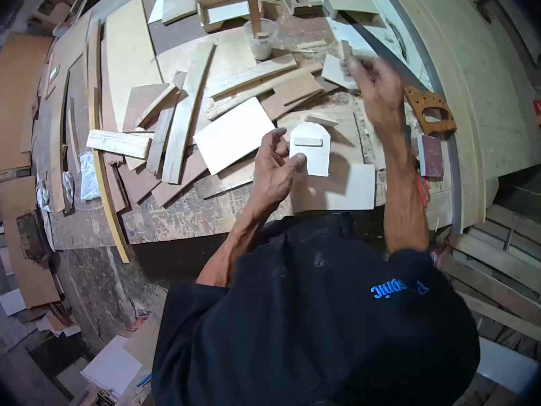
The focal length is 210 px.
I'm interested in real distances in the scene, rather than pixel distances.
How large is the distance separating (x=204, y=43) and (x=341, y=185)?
0.488 m

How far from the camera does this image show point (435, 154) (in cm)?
39.0

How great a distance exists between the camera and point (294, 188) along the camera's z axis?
432 mm

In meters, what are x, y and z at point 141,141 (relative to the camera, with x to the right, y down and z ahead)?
(-0.303, -0.145, 0.405)

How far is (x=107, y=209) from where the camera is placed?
0.448m

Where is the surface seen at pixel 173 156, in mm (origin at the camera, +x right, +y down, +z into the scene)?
(-218, -103, 421)

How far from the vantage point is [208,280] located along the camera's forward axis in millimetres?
338

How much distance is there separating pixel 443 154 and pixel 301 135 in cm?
44.9

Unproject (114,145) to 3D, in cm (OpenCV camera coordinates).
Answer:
(-39.4, -14.6, 39.9)

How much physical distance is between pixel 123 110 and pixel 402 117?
601 millimetres

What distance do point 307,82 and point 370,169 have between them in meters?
0.232

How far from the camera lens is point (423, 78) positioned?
394mm

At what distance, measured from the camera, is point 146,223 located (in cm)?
48.1

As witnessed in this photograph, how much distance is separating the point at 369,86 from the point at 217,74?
1.167 ft

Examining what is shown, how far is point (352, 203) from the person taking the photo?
42.6 cm

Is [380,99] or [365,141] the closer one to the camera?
[380,99]

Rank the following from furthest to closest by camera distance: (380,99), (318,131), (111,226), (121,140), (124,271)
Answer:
(124,271) > (111,226) > (121,140) > (318,131) > (380,99)

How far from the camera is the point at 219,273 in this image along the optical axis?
0.334m

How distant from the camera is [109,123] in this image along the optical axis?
16.01 inches

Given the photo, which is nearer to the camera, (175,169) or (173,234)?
(175,169)

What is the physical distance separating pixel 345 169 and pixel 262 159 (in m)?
0.204

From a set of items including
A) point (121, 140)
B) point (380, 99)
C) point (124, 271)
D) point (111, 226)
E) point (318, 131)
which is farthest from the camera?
point (124, 271)

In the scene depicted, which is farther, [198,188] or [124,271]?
[124,271]
